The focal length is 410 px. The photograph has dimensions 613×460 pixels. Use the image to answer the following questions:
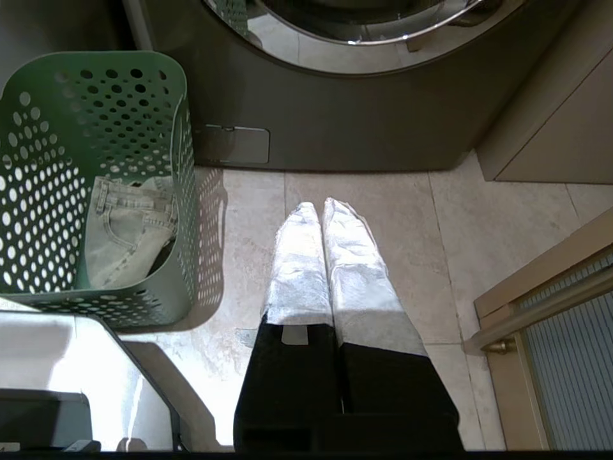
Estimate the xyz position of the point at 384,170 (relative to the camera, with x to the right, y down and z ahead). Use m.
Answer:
(0.176, -0.134, 0.949)

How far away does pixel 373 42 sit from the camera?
62.2cm

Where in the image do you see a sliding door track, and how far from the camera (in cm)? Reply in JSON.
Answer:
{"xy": [578, 287], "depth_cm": 47.5}

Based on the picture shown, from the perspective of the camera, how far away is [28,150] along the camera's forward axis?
0.621m

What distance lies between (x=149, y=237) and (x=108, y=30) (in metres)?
0.341

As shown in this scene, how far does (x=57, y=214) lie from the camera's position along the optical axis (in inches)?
27.70

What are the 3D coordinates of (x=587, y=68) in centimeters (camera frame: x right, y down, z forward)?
(46.3, -26.6, 70.2)

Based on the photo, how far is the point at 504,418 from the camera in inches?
28.54

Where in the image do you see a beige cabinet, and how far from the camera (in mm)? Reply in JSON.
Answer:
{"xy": [590, 96], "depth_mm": 751}

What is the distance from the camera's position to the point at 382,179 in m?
0.956

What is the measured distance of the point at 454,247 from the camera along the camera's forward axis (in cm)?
89.3

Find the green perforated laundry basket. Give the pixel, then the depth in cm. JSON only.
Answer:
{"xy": [73, 185], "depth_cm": 76.6}

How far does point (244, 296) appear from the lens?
31.37 inches

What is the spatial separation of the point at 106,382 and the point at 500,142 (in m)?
0.874

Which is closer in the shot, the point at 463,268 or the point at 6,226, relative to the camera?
the point at 6,226

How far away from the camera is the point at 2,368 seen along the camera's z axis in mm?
457

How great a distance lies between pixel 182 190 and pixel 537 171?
79.0 centimetres

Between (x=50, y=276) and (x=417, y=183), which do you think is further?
(x=417, y=183)

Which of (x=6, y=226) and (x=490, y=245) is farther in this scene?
(x=490, y=245)

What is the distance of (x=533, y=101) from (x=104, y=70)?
77.5cm
